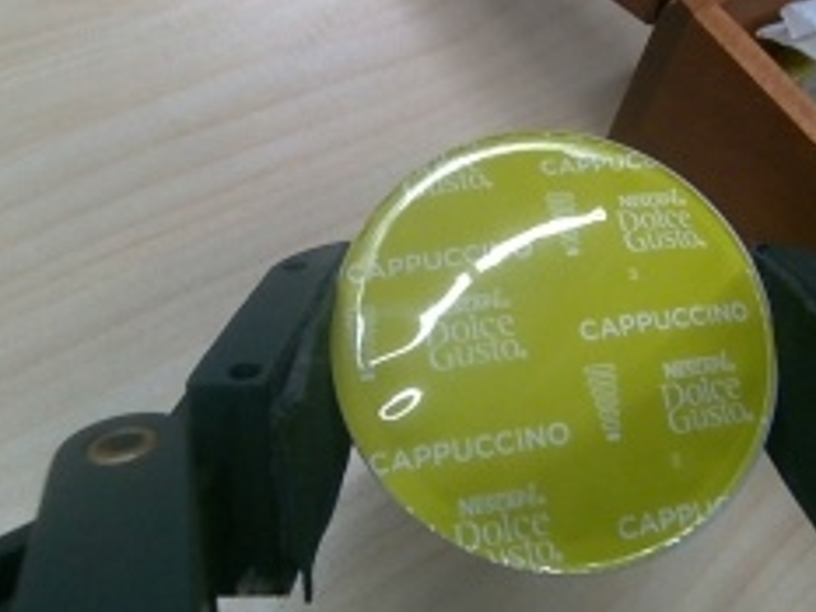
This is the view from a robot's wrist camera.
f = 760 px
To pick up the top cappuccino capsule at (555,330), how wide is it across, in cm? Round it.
5 centimeters

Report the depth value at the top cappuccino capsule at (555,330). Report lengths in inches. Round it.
3 inches

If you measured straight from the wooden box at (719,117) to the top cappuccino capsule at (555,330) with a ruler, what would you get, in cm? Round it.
8 centimeters

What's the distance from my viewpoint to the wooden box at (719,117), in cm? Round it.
15 centimeters

